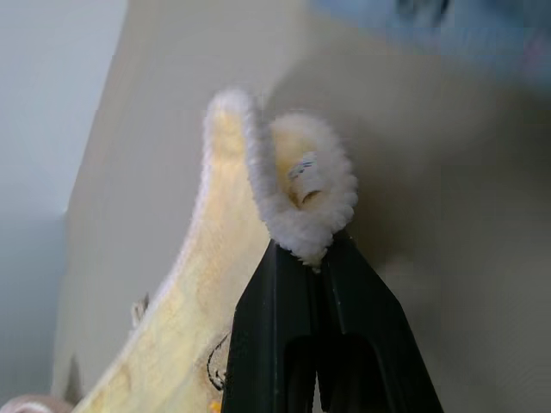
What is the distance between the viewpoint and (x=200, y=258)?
15.7 cm

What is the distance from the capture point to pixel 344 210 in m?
0.079

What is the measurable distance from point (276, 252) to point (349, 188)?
2.7cm

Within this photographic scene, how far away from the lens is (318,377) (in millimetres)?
67

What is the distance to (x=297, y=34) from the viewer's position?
153mm

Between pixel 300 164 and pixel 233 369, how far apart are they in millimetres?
55

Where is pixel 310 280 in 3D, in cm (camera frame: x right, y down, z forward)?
(0.8, 1.5, 6.8)

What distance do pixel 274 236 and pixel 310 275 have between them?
1.2 cm

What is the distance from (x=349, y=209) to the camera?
0.080m

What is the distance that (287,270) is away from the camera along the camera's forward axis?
0.218 feet

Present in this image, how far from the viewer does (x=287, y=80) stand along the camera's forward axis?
15.4 centimetres

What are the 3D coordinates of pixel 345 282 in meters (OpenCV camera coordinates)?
(0.014, 0.015, 0.064)

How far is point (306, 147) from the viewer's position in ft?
0.325

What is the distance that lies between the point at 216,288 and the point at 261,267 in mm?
86

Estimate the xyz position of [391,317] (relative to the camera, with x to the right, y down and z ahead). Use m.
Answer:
(0.022, 0.021, 0.063)

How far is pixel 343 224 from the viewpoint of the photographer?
77mm
